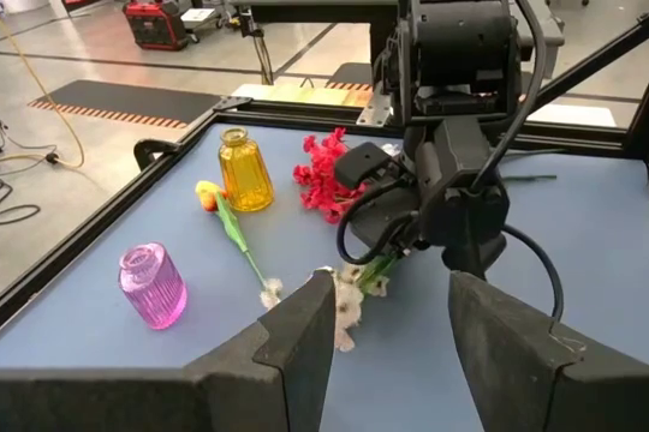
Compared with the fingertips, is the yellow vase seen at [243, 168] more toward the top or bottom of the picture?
Top.
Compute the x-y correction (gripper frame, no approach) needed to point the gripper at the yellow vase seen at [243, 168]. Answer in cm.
Left: 16.3 cm, down: 5.7 cm.
